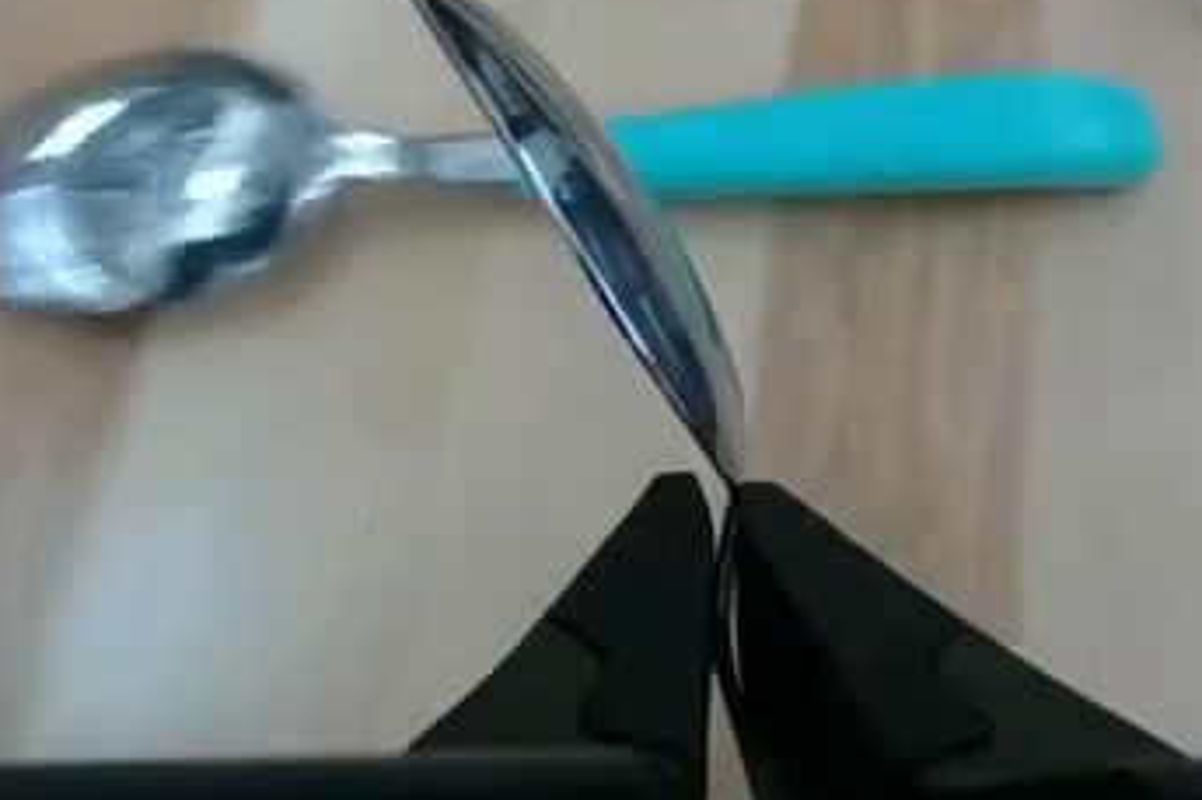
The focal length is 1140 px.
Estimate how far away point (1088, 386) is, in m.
0.180
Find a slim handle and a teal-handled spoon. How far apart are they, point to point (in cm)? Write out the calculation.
Slim handle: at (1004, 131), depth ≈ 17.7 cm
Teal-handled spoon: at (141, 186), depth ≈ 15.6 cm
Offset in the image plane ≈ 12.7 cm
Depth offset = 17.7 - 15.6 = 2.1 cm
Distance = sqrt(offset in the image plane^2 + depth offset^2) = sqrt(12.7^2 + 2.1^2) = 12.9 cm
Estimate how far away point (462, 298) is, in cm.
16.7
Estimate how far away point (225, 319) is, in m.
0.161
